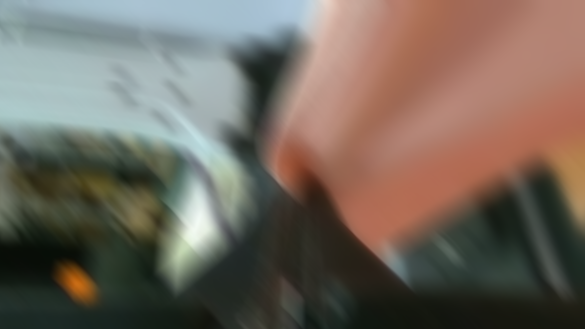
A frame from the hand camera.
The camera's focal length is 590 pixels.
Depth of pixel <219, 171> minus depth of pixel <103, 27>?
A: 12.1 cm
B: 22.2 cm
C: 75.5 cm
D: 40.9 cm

A

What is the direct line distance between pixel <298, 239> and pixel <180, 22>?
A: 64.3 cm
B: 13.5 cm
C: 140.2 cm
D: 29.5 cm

A

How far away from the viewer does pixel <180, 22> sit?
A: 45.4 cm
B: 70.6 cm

B

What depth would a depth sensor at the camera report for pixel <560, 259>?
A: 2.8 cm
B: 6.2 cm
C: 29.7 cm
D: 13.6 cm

C

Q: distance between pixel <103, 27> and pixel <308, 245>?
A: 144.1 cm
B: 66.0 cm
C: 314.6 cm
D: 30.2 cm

B

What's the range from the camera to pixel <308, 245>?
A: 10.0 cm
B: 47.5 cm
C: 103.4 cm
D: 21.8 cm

A

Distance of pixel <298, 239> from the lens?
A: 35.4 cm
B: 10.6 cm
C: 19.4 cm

B

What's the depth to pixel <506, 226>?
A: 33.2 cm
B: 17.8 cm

A

